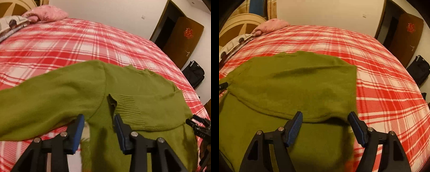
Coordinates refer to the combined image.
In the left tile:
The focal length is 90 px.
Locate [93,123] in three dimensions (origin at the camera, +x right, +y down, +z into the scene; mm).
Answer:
(-17, 56, 131)

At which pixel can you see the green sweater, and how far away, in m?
[131,88], 0.222 m

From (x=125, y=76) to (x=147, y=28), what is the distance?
2283 millimetres

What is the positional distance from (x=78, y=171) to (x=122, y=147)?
3.05 inches

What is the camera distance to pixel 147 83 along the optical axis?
0.274 metres

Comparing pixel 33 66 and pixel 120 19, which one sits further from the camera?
pixel 120 19

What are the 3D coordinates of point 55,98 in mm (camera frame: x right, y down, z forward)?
(-79, 18, 132)

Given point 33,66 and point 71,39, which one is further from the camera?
point 71,39

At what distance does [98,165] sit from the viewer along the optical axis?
0.090 metres

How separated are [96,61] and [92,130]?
0.589 feet

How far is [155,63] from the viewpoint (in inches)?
18.56

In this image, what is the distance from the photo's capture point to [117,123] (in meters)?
0.098

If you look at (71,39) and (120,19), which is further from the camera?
(120,19)

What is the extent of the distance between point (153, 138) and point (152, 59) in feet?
1.546

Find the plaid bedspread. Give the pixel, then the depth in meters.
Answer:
(71, 40), 0.330 meters

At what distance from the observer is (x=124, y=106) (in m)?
0.162

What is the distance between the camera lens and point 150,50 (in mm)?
712

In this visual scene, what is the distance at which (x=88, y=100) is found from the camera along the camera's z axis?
5.94 inches

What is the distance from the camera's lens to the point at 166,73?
42.8cm
